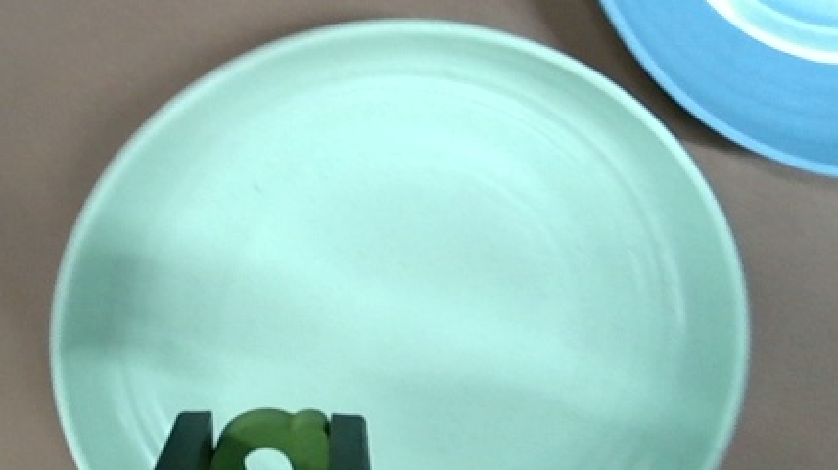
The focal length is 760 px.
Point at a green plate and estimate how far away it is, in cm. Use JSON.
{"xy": [418, 226], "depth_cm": 22.7}
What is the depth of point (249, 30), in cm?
21.9
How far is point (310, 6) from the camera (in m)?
0.22
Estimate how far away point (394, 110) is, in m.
0.22
